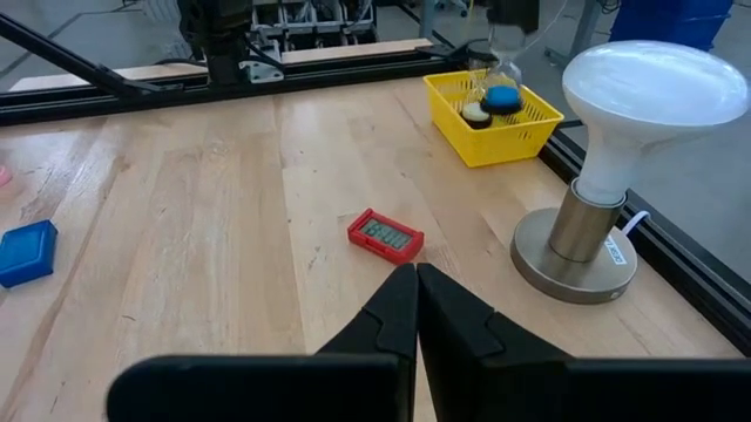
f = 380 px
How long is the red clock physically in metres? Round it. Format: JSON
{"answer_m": 0.07}
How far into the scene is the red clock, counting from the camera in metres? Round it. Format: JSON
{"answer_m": 0.35}
